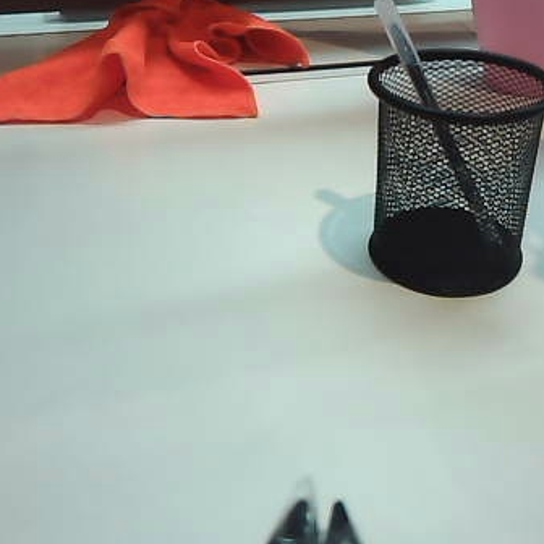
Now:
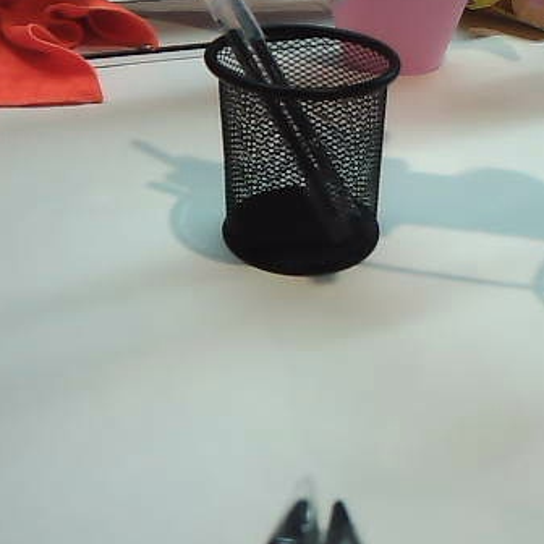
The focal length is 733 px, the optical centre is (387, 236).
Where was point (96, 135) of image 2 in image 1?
[250, 147]
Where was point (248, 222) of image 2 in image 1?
[393, 240]
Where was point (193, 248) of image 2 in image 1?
[339, 262]
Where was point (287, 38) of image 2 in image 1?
[438, 59]
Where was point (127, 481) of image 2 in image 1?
[275, 484]
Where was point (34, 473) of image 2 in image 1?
[192, 467]
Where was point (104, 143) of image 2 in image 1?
[257, 155]
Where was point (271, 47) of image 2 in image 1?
[422, 68]
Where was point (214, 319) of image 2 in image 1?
[357, 333]
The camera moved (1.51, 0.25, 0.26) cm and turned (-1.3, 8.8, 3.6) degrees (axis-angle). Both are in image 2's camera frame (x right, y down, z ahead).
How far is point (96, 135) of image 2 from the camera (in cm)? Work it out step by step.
Match in image 1: (250, 147)
Lens distortion: small
Corrected for the turn = (250, 147) rotated by (1.3, -8.8, -3.6) degrees = (122, 139)
Parallax in x = 122 - 96 = 26 px
Pixels from centre = 122 - 387 = -265 px
Depth = (focal length * move right - pixels from centre * move ahead) / parallax = (733 * 1.51 - (-265) * 0.26) / 26 = (1106.83 - (-68.9)) / 26 = 1175.73 / 26 = 45.2 cm
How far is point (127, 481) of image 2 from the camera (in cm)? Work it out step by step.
Match in image 1: (275, 484)
Lens distortion: small
Corrected for the turn = (275, 484) rotated by (1.3, -8.8, -3.6) degrees = (173, 484)
Parallax in x = 173 - 127 = 46 px
Pixels from centre = 173 - 387 = -214 px
Depth = (focal length * move right - pixels from centre * move ahead) / parallax = (733 * 1.51 - (-214) * 0.26) / 46 = (1106.83 - (-55.64)) / 46 = 1162.47 / 46 = 25.3 cm
